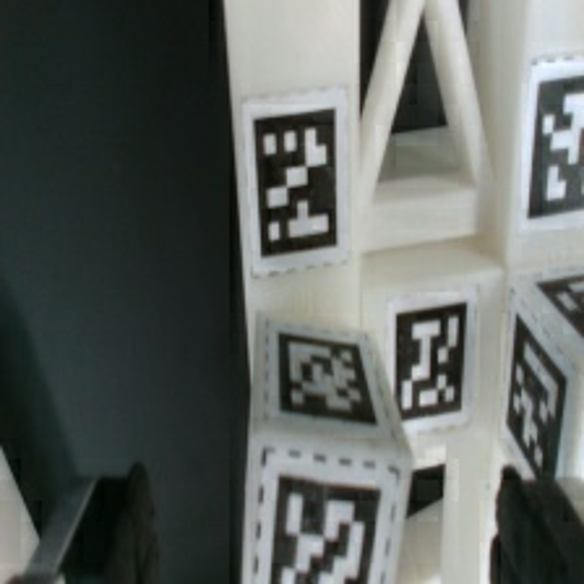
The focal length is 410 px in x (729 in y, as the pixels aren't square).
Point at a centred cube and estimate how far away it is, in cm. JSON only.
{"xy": [329, 457], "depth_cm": 8.2}
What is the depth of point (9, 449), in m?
0.23
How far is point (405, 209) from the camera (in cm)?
12.0
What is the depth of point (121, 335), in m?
0.22
